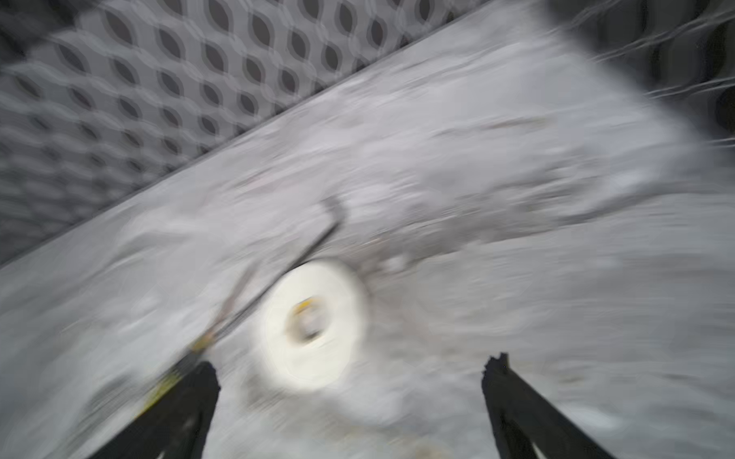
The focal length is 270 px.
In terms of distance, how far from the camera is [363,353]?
0.859 feet

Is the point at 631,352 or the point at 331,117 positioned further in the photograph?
the point at 331,117

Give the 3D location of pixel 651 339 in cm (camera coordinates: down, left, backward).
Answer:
(7.5, -20.7, -21.6)

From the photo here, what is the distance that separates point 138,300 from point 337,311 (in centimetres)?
30.5

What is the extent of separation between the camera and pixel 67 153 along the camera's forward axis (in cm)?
42.8

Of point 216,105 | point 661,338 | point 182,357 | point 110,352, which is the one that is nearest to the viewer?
point 661,338

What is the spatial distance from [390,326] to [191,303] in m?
0.259

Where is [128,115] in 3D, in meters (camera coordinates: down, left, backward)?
(-0.175, 0.391, -0.415)

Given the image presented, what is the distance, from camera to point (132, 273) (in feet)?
1.277

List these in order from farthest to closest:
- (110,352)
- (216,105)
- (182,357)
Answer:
(216,105) > (110,352) > (182,357)

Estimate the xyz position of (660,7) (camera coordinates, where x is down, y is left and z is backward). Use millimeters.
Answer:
(-215, -300, -294)

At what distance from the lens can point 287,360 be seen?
0.270 meters

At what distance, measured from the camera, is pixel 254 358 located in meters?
0.287

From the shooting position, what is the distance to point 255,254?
0.344 meters

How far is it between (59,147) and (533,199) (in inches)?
27.63

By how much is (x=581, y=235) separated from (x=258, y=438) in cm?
34.4

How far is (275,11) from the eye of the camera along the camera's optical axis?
373 millimetres

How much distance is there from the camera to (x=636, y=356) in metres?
0.214

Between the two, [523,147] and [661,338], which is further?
[523,147]

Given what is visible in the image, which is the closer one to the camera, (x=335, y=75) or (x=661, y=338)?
(x=661, y=338)

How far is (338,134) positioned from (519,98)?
0.770 ft

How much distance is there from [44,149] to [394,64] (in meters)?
0.590

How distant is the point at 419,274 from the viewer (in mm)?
279
